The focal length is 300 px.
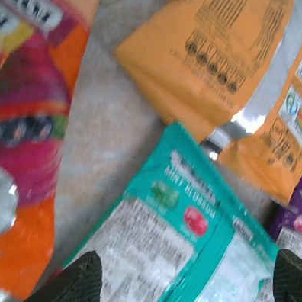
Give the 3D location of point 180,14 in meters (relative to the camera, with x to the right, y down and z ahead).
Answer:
(0.015, -0.067, 0.149)

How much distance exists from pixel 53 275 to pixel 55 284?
90 mm

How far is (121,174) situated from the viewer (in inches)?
6.75

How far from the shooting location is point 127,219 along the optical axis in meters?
0.153

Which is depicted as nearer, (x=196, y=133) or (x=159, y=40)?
(x=159, y=40)

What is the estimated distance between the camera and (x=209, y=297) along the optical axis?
0.164 meters

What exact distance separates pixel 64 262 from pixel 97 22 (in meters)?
0.122

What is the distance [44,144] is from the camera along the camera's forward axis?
0.431ft

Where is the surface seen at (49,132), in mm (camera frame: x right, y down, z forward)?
(-43, -8, 133)

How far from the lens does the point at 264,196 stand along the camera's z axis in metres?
0.229

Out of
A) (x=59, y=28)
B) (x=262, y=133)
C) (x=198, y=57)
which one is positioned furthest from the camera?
(x=262, y=133)

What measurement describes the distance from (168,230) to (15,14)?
0.389ft

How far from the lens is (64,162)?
0.514 ft

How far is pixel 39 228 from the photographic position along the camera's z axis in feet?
0.445

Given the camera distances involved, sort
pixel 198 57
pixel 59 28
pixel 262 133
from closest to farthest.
1. pixel 59 28
2. pixel 198 57
3. pixel 262 133

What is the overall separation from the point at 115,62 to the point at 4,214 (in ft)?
0.303

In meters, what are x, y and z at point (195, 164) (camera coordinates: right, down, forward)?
(0.026, 0.008, 0.171)

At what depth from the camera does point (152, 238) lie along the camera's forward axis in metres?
0.156

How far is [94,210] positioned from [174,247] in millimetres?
48

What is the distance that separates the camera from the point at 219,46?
6.15 inches

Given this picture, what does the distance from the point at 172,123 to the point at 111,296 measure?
9.4 centimetres

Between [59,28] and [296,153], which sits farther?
[296,153]

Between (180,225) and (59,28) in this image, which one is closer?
(59,28)
